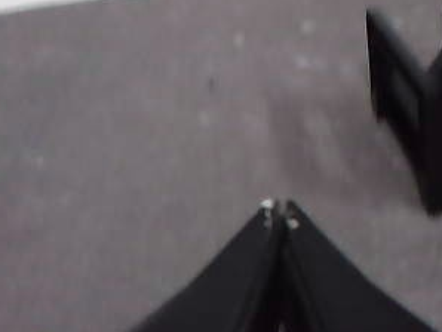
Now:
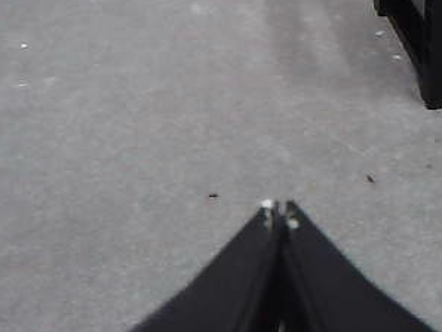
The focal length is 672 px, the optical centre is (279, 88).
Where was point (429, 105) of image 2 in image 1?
[429, 212]
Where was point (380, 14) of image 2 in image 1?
[378, 119]
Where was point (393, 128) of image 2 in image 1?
[396, 236]
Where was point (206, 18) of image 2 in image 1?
[214, 128]
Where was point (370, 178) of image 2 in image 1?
hidden
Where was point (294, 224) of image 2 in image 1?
on the gripper
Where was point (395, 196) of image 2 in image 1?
hidden
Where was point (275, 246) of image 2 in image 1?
on the gripper
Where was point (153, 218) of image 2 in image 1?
out of view
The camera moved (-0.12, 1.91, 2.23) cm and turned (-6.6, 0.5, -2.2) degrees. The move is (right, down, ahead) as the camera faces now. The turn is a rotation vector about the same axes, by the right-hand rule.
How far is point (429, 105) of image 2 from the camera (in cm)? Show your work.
In image 1: (429, 212)
Lens distortion: small
Without the rotation = (429, 212) rotated by (6.6, -0.5, 2.2) degrees = (417, 139)
Shift in y = 139 − 105 = 34 px
Pixels from centre = 139 − 88 = 51 px
Depth = (focal length × move down − pixels from centre × move ahead) / shift = (672 × 1.91 − 51 × 2.23) / 34 = (1283.52 − 113.73) / 34 = 1169.79 / 34 = 34.4 cm
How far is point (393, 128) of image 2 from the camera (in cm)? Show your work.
In image 1: (396, 236)
Lens distortion: small
Without the rotation = (396, 236) rotated by (6.6, -0.5, 2.2) degrees = (384, 161)
Shift in y = 161 − 128 = 33 px
Pixels from centre = 161 − 88 = 73 px
Depth = (focal length × move down − pixels from centre × move ahead) / shift = (672 × 1.91 − 73 × 2.23) / 33 = (1283.52 − 162.79) / 33 = 1120.73 / 33 = 34.0 cm
